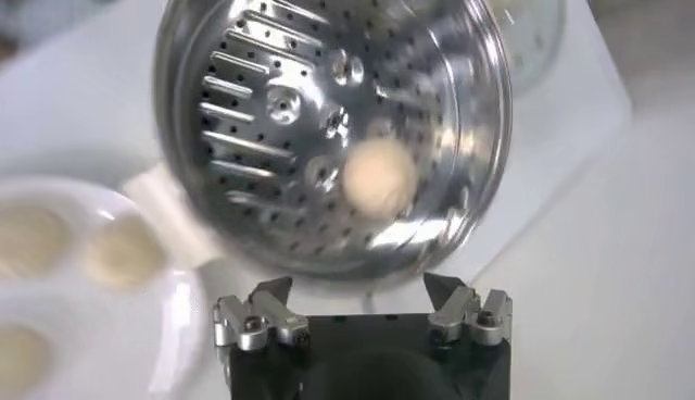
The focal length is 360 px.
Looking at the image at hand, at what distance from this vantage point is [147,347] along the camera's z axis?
43.5 cm

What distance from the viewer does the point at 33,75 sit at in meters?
0.40

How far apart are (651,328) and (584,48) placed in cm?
57.0

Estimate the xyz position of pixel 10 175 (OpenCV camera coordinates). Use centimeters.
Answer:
(-37.4, -3.1, 39.2)

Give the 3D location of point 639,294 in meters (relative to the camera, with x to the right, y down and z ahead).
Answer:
(0.572, 0.178, 0.710)

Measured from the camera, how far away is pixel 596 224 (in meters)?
0.67

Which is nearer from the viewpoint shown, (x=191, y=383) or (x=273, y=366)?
(x=273, y=366)

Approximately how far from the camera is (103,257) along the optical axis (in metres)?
0.42

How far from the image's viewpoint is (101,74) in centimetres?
41.8

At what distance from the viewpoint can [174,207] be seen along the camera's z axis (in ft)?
0.90

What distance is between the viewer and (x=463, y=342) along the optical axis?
0.480 feet

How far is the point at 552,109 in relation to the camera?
0.62 metres

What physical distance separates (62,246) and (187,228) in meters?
0.23

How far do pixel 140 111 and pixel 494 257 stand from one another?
0.56 metres

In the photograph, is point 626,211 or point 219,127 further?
point 626,211

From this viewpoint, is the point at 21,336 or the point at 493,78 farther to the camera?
the point at 21,336

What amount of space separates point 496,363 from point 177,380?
1.440ft
